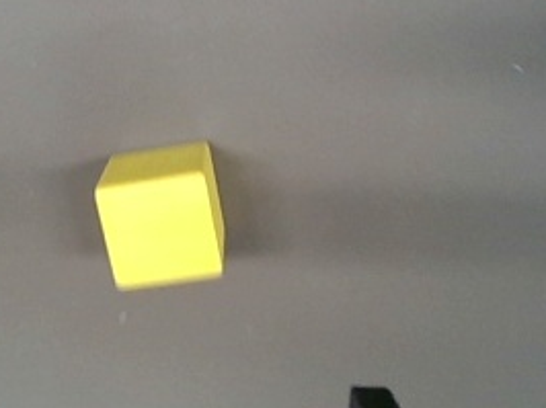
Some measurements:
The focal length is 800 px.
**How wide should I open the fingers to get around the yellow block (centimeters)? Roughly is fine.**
5 centimeters

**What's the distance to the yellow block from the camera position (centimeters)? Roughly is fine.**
36 centimeters

